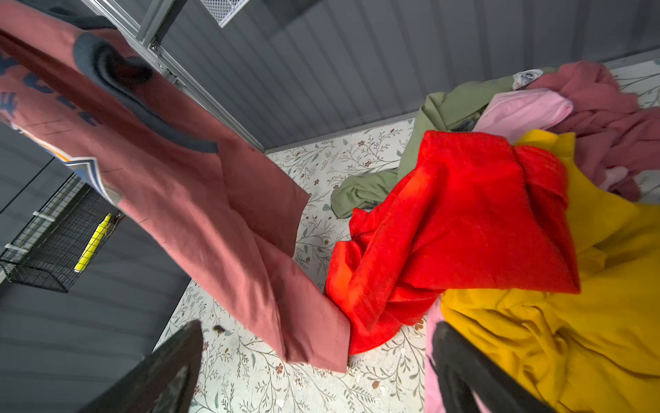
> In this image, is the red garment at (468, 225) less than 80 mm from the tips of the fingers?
No
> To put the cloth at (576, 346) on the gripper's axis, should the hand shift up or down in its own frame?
Down
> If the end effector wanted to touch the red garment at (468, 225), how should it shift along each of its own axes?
Right: 5.4 in, then down: 0.9 in, then forward: 4.5 in
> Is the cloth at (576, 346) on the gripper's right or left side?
Right
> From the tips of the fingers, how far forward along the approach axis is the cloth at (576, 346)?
About 2.7 in
